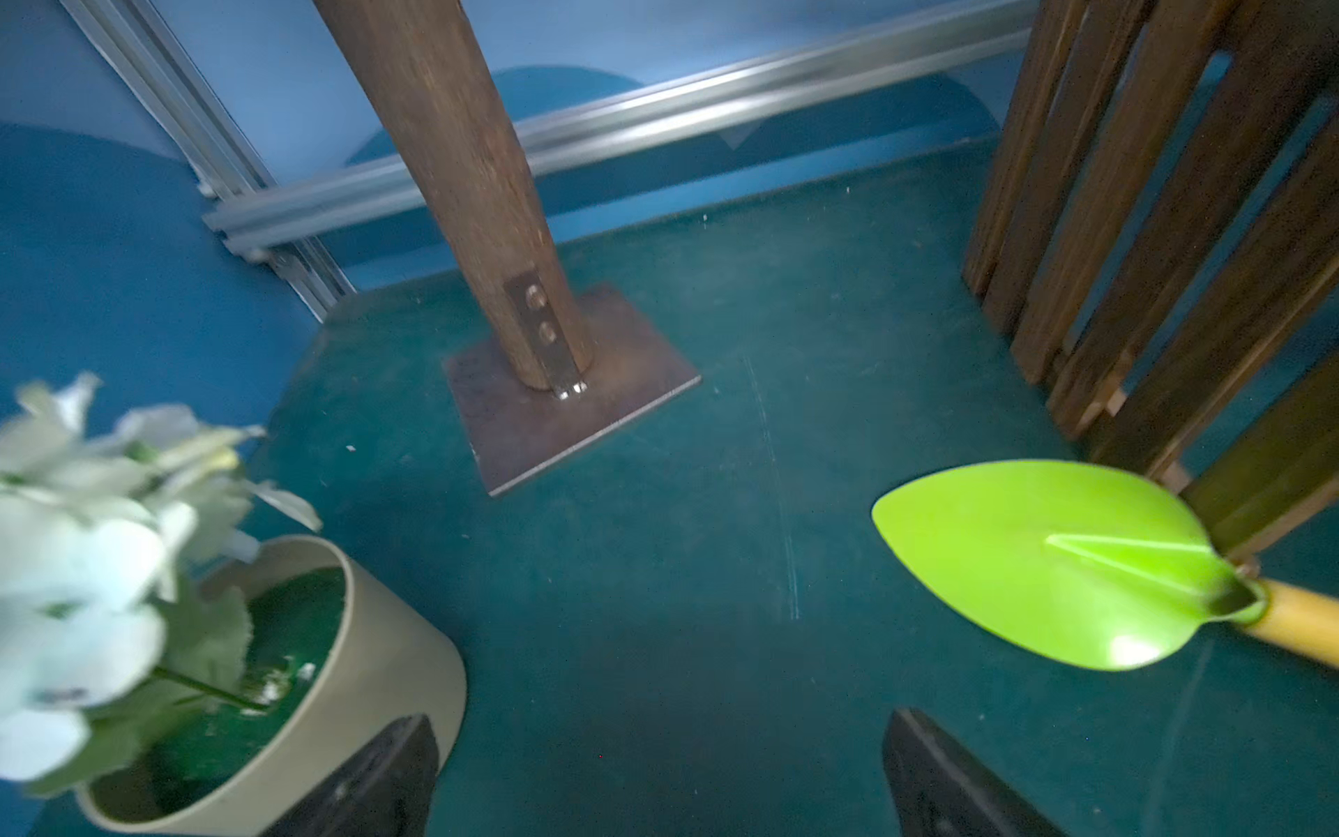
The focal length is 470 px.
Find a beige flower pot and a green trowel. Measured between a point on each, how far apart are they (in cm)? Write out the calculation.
Beige flower pot: pixel (392, 672), depth ≈ 15.7 cm
Green trowel: pixel (1067, 553), depth ≈ 17.6 cm
Difference in the image plane ≈ 24.5 cm
Depth difference = 17.6 - 15.7 = 1.9 cm
Total distance = sqrt(difference in the image plane^2 + depth difference^2) = sqrt(24.5^2 + 1.9^2) = 24.6 cm
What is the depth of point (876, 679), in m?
0.174
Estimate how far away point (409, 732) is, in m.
0.085
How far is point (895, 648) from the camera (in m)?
0.179
